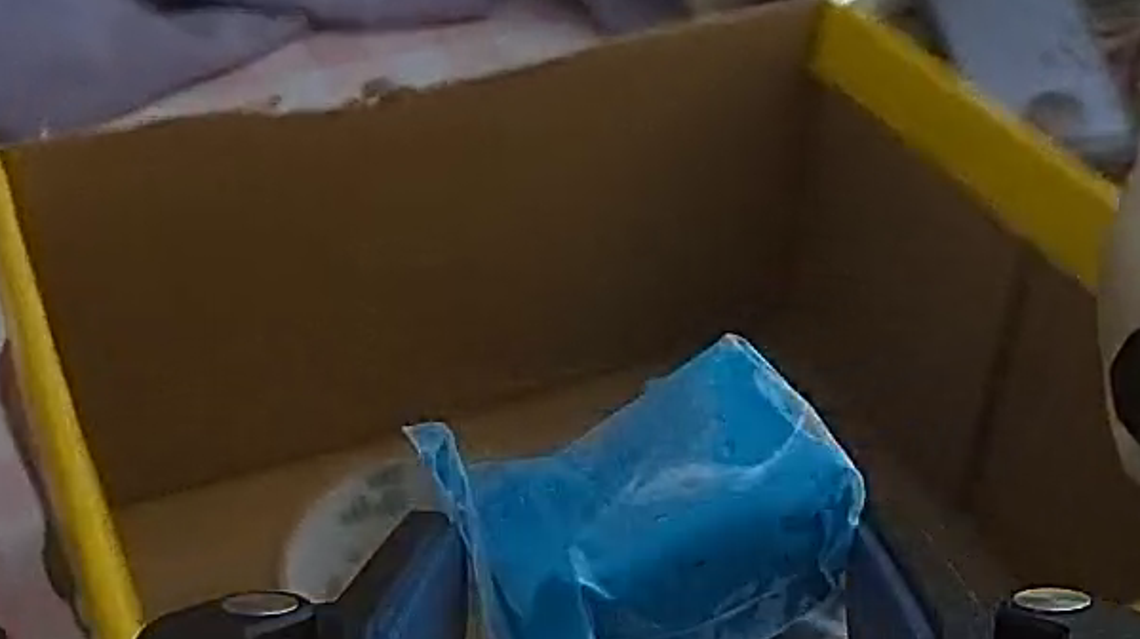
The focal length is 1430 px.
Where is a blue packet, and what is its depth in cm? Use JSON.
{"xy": [634, 554], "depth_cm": 13.3}
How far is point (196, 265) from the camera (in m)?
0.344
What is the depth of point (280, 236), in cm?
35.3
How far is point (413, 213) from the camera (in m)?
0.371
